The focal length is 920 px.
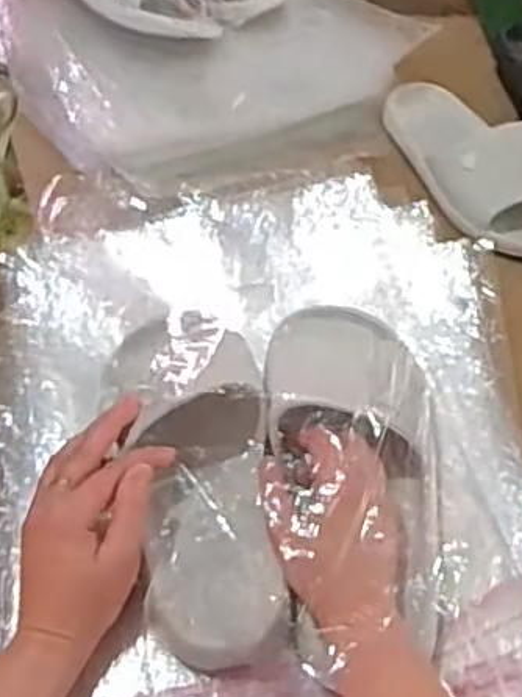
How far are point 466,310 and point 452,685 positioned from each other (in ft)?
0.952

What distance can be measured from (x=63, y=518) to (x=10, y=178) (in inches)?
14.14

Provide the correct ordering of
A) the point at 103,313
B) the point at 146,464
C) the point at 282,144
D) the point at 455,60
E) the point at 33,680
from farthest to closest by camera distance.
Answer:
1. the point at 455,60
2. the point at 282,144
3. the point at 103,313
4. the point at 146,464
5. the point at 33,680

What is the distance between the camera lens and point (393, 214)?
0.748 meters

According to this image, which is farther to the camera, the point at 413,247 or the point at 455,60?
the point at 455,60

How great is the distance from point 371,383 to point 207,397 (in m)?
0.109

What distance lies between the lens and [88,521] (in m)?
0.542

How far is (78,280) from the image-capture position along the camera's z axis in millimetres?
725

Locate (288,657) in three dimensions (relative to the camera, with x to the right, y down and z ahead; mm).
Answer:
(17, 188, 553)

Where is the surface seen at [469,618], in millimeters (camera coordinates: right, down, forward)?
(131, 170, 565)

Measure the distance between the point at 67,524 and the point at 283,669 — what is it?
156 millimetres

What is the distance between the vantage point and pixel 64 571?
531 mm

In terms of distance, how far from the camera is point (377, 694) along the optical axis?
484mm

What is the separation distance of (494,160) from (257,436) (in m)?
0.398

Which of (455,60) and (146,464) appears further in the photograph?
(455,60)

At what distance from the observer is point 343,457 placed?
1.852 feet

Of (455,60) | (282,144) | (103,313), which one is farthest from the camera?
(455,60)

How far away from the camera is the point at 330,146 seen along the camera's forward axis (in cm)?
88.7

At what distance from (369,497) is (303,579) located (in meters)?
0.064

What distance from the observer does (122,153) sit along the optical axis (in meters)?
0.850

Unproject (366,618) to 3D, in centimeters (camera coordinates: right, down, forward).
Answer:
(5.9, 15.1, 50.6)

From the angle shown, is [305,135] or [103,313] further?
[305,135]

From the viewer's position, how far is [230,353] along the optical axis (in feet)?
2.038
